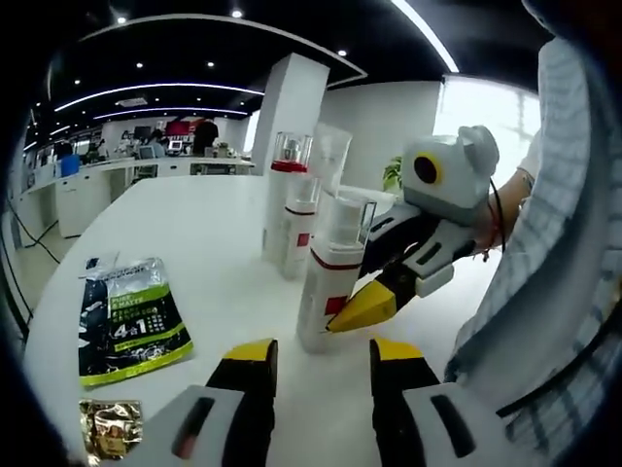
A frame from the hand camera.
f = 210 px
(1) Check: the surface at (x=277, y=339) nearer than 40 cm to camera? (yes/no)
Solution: yes
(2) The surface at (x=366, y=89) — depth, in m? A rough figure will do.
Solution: 2.61 m
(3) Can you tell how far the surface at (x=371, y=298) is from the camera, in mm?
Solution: 129 mm
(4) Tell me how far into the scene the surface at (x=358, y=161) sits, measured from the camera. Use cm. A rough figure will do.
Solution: 295 cm
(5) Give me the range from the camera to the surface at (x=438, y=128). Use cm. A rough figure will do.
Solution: 195 cm
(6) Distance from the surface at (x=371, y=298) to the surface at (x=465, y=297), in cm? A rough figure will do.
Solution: 26 cm
